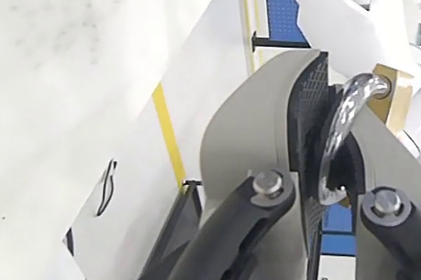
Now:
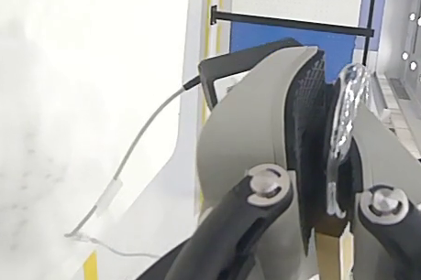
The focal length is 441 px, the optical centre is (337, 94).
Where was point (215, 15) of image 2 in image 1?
out of view
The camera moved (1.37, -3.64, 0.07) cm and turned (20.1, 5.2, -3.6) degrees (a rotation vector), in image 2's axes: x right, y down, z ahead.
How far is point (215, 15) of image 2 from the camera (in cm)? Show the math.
In image 1: out of view, so can't triangulate
Depth by eye ≈ 321.5 cm
